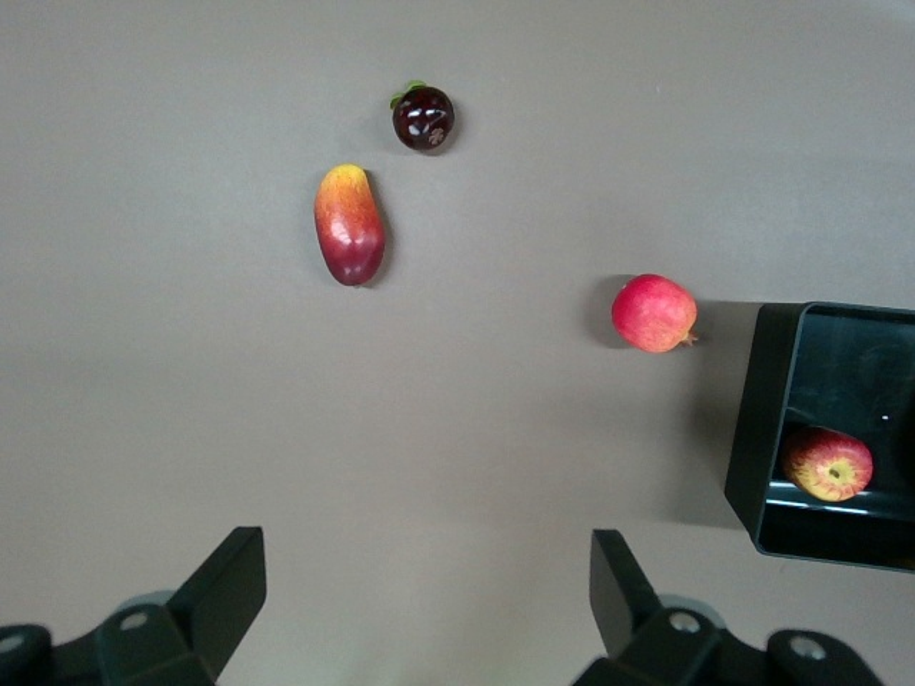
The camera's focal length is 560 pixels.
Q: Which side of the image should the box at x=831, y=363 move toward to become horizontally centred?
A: Left.
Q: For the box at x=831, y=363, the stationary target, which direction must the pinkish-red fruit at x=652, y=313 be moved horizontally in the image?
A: Right.
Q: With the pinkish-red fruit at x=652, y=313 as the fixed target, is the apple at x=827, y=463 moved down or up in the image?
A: Up.
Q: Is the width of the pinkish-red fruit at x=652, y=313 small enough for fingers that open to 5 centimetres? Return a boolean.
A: False
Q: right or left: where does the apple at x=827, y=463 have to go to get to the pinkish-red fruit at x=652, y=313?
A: Left.
